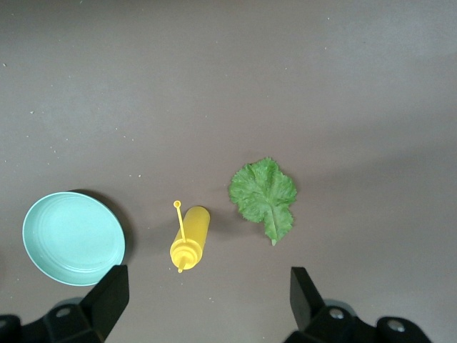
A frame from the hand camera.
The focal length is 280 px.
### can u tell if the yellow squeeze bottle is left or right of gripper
left

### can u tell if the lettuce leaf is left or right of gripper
right

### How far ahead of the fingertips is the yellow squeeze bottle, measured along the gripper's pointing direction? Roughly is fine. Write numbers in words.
twenty-two centimetres

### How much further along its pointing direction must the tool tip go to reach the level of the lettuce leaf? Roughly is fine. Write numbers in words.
thirty-five centimetres

